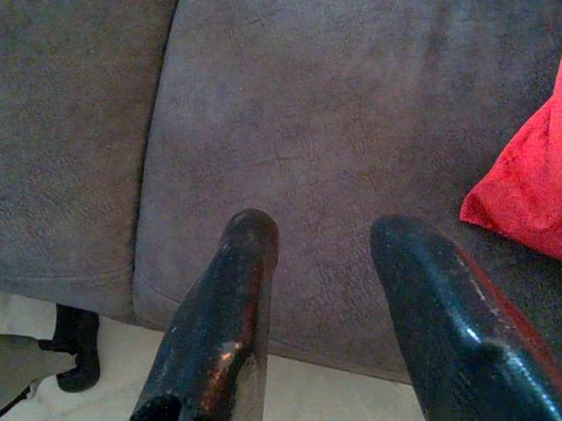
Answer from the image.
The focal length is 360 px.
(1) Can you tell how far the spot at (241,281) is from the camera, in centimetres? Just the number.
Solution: 6.6
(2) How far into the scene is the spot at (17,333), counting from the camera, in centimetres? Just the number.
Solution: 65.5
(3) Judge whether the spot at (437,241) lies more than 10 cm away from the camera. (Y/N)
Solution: N.
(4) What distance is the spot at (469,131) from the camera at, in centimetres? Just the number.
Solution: 21.9
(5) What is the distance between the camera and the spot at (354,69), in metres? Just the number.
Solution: 0.227
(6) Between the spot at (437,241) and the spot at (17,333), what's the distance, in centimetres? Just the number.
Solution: 81.2
